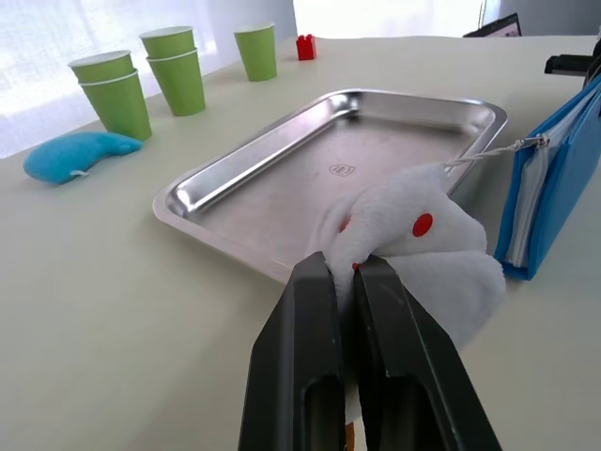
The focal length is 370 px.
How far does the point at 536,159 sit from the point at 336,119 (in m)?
0.302

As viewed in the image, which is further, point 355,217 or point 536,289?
point 536,289

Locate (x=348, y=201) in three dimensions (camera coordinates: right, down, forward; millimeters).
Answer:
(12, -6, 96)

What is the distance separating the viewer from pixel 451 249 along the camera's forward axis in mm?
102

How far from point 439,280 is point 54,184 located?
48.4 centimetres

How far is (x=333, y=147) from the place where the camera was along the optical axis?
1.316 feet

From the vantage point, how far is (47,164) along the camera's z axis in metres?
0.399

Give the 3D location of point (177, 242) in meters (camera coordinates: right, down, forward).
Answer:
(-0.100, 0.015, 0.295)

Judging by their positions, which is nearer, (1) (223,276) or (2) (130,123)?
(1) (223,276)

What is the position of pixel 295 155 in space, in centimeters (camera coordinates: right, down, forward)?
(-0.8, -7.4, 39.7)

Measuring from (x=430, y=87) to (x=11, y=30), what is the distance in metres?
0.640

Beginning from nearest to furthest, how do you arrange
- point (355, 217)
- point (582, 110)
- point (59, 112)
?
point (355, 217) < point (582, 110) < point (59, 112)

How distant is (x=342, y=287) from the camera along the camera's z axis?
81mm

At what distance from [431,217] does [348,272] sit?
3.1 cm

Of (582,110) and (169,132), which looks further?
(169,132)

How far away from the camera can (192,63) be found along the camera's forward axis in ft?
1.709

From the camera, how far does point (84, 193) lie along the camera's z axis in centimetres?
40.7

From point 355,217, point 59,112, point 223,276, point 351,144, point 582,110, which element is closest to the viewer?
point 355,217

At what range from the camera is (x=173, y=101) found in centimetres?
54.9

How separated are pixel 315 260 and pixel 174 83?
1.722ft

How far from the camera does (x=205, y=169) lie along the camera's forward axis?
1.083 ft

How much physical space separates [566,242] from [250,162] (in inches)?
10.61

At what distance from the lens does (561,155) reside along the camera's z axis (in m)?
0.176
